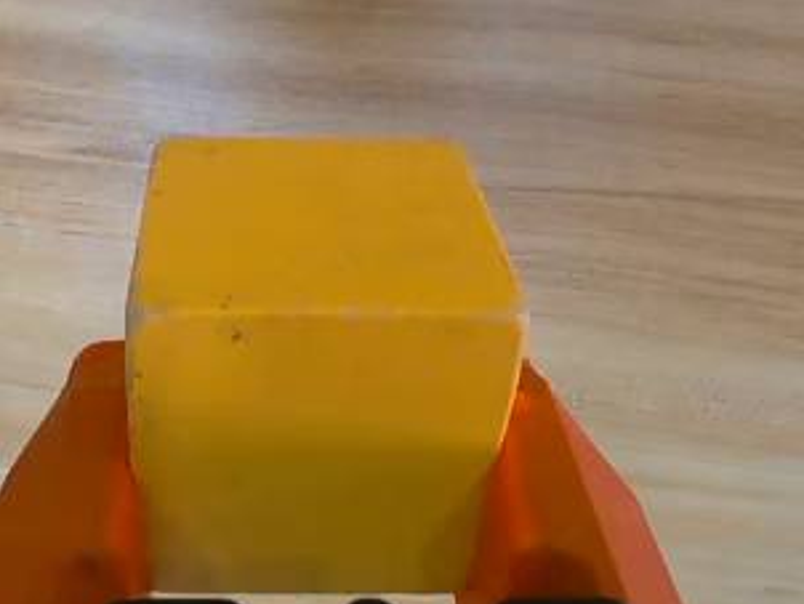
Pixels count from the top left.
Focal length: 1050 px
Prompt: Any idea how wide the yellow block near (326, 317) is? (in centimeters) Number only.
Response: 3.9

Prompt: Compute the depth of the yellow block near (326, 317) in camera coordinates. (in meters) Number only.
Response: 0.102

